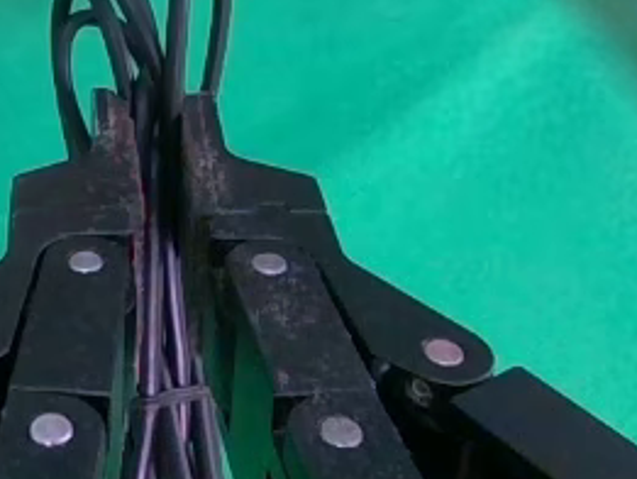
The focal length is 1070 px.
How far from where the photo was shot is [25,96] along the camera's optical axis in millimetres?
315

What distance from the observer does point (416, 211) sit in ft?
1.20

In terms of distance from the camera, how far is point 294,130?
0.35m

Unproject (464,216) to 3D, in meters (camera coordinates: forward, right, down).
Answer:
(0.374, 0.046, -0.009)

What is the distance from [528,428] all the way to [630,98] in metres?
0.35

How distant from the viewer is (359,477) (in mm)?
89

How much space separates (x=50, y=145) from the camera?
315 mm

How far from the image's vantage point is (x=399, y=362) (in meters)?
0.11

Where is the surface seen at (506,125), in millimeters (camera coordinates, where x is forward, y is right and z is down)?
(394, 63, -41)

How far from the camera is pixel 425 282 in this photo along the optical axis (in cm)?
35.9

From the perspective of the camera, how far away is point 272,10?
0.36 m

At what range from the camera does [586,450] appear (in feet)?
0.32

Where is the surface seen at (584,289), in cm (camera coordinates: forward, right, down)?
(38.9, 8.6, 1.5)
